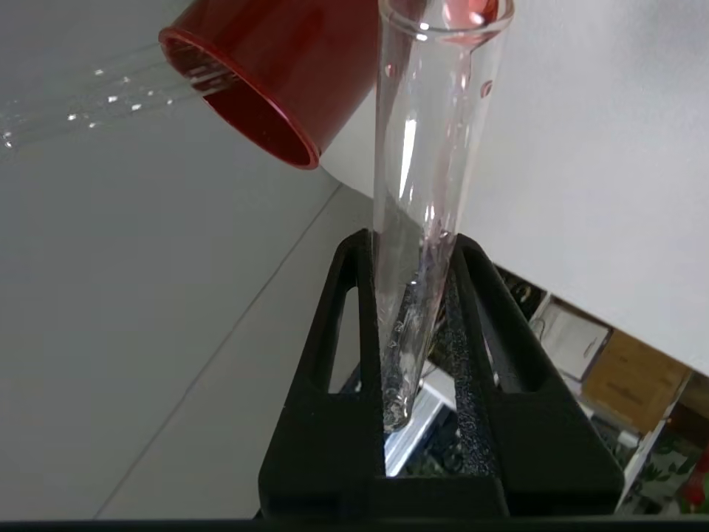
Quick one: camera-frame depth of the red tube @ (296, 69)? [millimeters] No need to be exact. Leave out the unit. 179
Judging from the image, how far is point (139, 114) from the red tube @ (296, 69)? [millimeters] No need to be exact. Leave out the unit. 255
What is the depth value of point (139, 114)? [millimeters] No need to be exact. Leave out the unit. 382
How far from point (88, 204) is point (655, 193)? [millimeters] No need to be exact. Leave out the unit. 393
